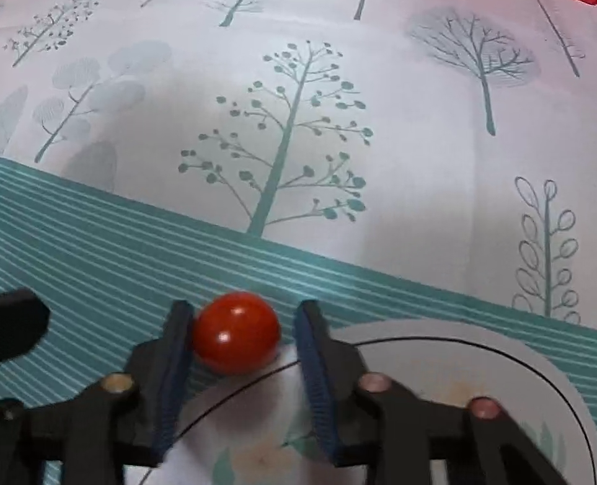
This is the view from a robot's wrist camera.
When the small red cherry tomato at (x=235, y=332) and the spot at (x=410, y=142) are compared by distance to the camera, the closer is the small red cherry tomato at (x=235, y=332).
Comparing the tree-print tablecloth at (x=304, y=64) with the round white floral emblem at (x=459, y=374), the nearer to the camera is the round white floral emblem.
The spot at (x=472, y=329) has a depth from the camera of 0.13 meters.
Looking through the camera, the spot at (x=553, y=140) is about 0.17 meters away.
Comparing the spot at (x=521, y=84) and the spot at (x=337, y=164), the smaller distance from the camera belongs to the spot at (x=337, y=164).
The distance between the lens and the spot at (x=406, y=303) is 0.13 meters.
